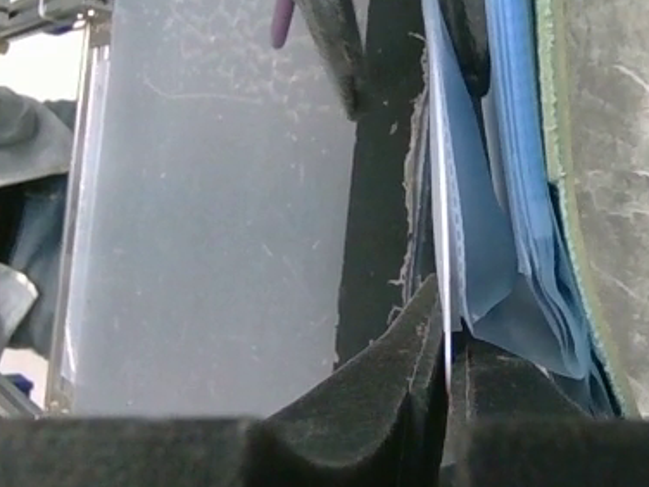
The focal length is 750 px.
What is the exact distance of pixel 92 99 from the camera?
28.99 inches

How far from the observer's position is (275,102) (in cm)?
46.5

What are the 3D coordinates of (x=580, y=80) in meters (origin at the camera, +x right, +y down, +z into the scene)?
(0.101, -0.065, 0.283)

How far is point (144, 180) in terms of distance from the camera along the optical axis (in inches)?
24.58

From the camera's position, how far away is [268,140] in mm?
470

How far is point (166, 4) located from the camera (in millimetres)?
610

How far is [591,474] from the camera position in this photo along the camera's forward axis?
3.1 centimetres

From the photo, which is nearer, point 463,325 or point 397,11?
point 463,325

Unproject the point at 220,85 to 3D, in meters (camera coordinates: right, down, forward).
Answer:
(-0.068, -0.107, 0.528)

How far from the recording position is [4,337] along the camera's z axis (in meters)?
1.062

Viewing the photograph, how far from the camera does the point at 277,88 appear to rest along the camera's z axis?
467 mm

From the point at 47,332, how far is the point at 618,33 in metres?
0.890

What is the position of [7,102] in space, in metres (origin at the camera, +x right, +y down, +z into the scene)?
(-0.402, -0.186, 1.069)

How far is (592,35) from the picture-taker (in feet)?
0.912

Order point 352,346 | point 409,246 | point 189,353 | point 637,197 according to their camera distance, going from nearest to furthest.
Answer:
1. point 637,197
2. point 409,246
3. point 352,346
4. point 189,353

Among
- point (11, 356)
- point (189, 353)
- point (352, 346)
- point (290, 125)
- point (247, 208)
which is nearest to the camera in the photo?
point (352, 346)

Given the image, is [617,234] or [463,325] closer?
[463,325]

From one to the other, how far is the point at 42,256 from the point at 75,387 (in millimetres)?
373

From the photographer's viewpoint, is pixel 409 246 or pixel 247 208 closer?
pixel 409 246

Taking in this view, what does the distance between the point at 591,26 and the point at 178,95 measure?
36.9 cm

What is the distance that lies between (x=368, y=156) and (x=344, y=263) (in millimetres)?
58

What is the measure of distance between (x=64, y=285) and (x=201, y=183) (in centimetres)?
28.0

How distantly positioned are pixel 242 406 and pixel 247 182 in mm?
137
